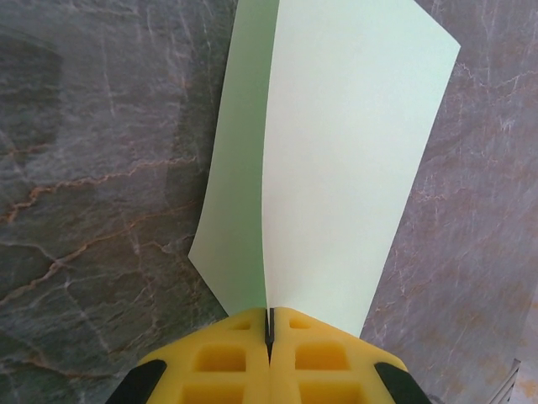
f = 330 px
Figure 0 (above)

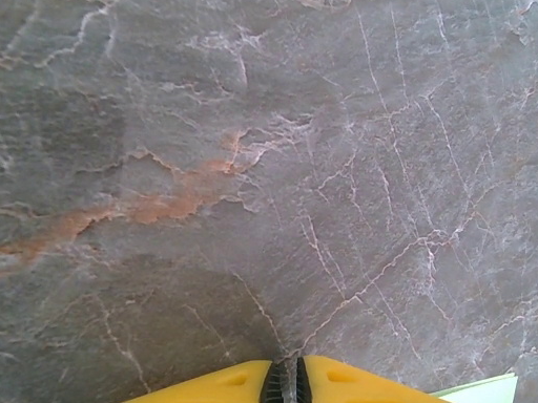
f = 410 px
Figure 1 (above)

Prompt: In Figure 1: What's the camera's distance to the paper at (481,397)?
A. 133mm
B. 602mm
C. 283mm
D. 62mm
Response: A. 133mm

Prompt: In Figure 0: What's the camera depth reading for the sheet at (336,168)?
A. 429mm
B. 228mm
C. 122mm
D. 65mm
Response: C. 122mm

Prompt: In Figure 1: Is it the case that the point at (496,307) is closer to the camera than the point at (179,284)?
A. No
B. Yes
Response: A. No

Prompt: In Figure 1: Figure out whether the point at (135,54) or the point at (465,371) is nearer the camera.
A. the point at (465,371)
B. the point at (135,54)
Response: B. the point at (135,54)

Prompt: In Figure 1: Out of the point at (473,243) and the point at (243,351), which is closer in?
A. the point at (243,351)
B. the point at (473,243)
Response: A. the point at (243,351)

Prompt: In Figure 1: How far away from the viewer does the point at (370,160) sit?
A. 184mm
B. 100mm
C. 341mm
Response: B. 100mm

